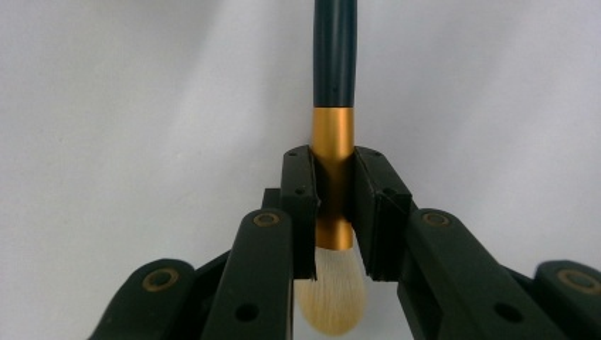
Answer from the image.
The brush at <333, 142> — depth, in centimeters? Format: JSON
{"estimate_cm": 8.4}
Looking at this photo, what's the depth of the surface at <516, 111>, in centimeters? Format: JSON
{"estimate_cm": 12.1}
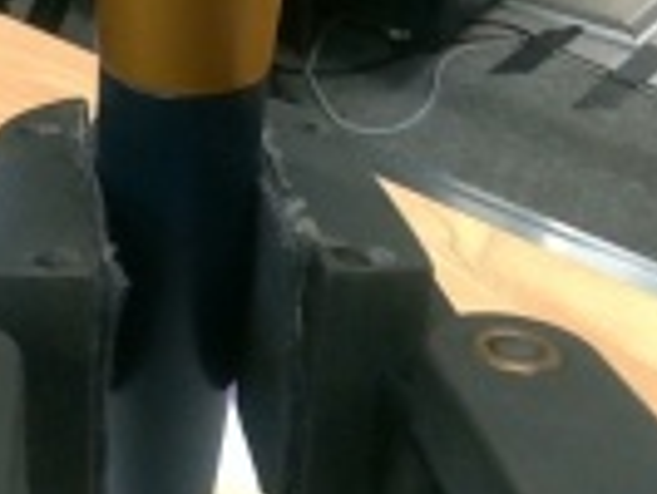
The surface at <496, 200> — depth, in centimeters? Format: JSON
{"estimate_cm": 151.3}
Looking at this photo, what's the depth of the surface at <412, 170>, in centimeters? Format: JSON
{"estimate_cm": 155.6}
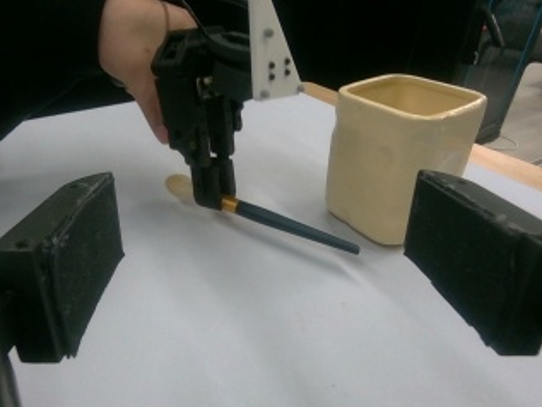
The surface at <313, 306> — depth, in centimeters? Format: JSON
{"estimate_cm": 25.1}
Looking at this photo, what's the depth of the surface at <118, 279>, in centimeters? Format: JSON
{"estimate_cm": 26.6}
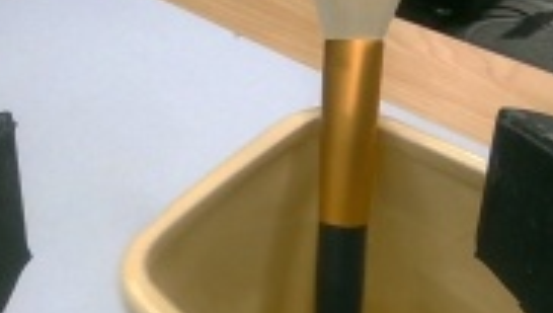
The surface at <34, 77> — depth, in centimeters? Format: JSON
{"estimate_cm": 40.9}
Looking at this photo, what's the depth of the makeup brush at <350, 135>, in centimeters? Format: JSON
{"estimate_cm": 16.7}
